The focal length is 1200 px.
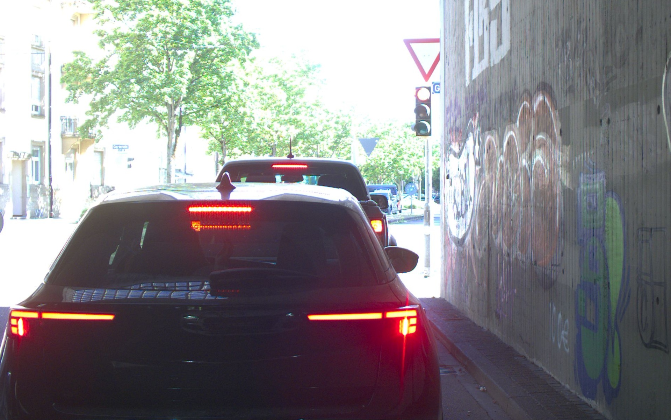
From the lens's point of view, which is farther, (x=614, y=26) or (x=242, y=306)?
(x=614, y=26)

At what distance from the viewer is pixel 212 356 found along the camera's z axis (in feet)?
14.1

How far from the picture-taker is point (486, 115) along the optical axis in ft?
41.9

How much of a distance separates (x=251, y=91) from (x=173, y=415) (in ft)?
178

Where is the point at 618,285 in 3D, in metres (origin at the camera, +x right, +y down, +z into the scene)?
(1.73, 0.48, 7.28)

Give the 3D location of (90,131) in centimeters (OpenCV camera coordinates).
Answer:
(-1176, -359, 5802)

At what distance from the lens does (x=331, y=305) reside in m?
4.43

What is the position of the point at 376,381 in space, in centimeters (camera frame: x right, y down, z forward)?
(16, 63, 434)

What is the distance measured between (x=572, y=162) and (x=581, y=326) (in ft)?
3.82

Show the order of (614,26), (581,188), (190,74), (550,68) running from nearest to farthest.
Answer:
(614,26) → (581,188) → (550,68) → (190,74)

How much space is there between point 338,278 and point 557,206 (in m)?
4.85

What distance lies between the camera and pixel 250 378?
4.29 m

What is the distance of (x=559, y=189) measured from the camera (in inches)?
357

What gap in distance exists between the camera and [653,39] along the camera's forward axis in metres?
6.56

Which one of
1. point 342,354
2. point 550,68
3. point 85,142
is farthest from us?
point 85,142

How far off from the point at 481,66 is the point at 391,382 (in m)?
9.06

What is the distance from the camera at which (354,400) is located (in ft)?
14.7

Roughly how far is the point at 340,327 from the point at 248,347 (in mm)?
337

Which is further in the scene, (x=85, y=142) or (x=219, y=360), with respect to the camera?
(x=85, y=142)

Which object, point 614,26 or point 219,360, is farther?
point 614,26

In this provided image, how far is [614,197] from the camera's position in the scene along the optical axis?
24.2ft

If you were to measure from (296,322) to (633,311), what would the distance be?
10.8ft

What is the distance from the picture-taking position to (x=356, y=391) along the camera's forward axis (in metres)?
4.27
